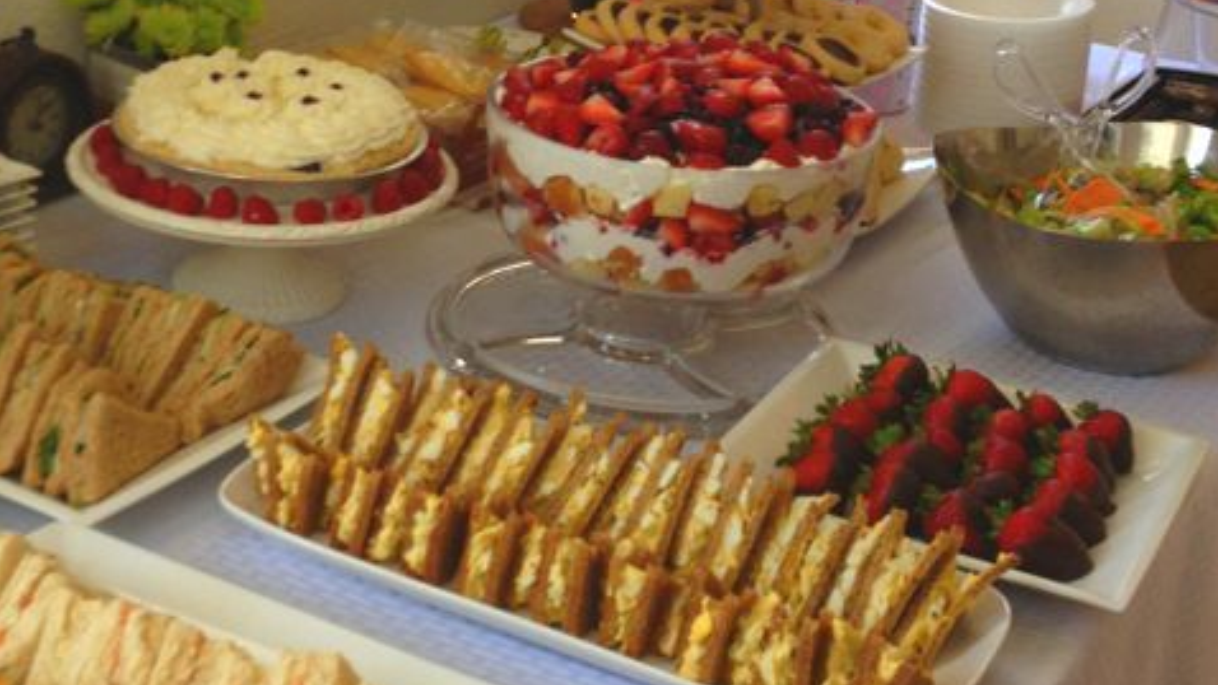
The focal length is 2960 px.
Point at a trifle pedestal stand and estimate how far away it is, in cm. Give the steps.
Pixel: (620, 342)
Edge pixels: (426, 322), (819, 347)
Size in pixels = √((819 - 426)² + (347 - 322)²) = 394 px
True size ≈ 25.1 cm
Depth = focal length · true size / size in pixels = 2960 · 25.1 / 394 = 188.6 cm
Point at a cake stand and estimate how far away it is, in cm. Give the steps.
Pixel: (256, 253)
Edge pixels: (72, 182), (434, 212)
Size in pixels = √((434 - 72)² + (212 - 182)²) = 363 px
True size ≈ 23.0 cm
Depth = focal length · true size / size in pixels = 2960 · 23.0 / 363 = 187.5 cm
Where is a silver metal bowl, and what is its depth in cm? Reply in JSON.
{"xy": [1124, 276], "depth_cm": 183.8}
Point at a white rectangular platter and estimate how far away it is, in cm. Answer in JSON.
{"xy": [666, 678], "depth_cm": 151.0}
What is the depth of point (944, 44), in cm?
223.3
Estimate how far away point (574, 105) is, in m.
1.80
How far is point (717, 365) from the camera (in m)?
1.88
